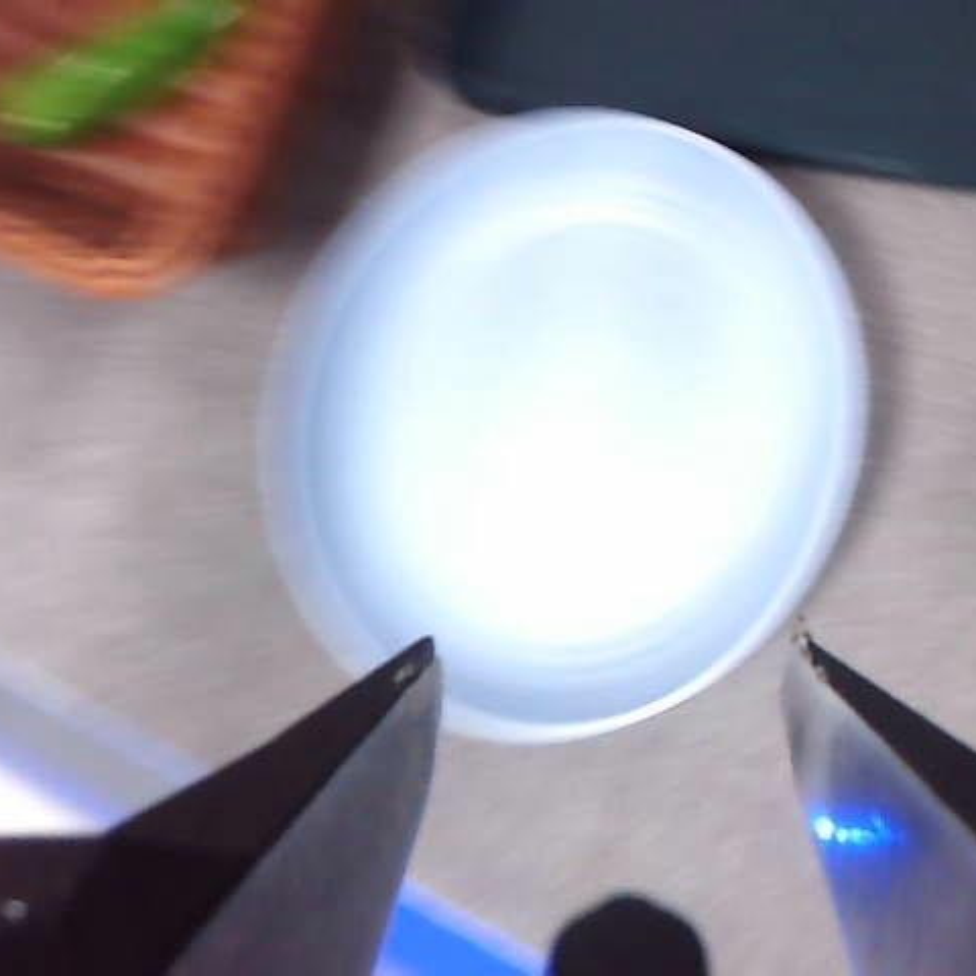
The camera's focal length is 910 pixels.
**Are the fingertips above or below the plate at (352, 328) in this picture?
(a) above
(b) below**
(b)

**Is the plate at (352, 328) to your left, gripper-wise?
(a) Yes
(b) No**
(a)

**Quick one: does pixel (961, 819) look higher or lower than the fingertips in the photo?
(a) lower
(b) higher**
(a)

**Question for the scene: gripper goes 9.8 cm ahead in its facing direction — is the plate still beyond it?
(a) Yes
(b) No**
(a)

